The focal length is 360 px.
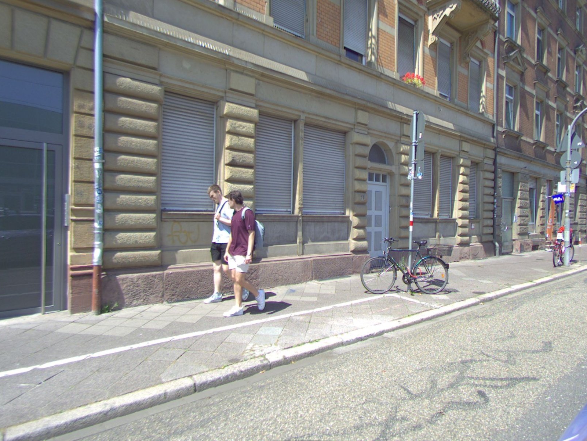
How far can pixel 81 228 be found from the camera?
5336mm

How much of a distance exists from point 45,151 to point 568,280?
11344mm

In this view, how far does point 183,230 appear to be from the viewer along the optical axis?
6.33 metres

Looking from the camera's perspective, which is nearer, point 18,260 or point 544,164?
point 18,260

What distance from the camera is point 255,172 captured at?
7161 mm

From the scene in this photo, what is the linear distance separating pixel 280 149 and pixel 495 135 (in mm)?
9860

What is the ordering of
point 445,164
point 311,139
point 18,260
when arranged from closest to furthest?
point 18,260 < point 311,139 < point 445,164

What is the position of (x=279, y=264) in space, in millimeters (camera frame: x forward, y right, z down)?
(7355, -277, 850)

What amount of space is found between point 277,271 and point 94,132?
386cm

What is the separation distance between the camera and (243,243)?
5.34 m

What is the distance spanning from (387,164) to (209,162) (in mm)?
4999

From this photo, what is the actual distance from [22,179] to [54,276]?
1.36 meters

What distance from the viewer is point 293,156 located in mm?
7914

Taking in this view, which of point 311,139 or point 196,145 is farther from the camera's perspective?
point 311,139

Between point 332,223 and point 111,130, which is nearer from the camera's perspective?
point 111,130

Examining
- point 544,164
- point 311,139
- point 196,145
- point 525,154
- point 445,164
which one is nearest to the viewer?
point 196,145

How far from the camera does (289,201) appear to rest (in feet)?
26.0

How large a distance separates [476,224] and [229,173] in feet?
32.8

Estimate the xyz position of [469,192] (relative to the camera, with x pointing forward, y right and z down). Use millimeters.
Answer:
(12030, 5942, -924)

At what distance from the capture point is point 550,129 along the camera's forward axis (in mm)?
16956

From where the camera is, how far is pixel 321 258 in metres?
8.05

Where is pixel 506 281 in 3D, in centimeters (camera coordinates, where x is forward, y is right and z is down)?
(823, 493, 136)

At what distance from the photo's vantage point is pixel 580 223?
20238mm
